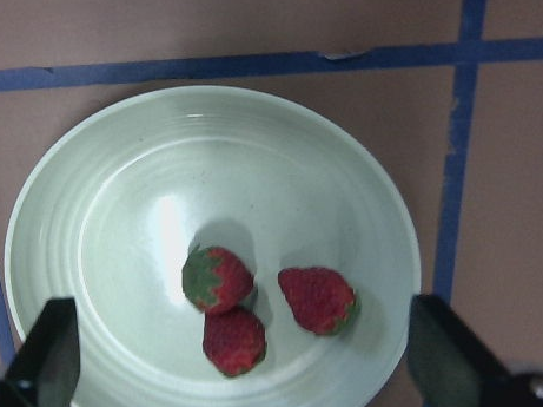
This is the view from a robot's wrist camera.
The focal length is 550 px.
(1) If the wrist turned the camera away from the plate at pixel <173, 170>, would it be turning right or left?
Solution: right
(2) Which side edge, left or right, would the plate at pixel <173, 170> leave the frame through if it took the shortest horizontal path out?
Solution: left
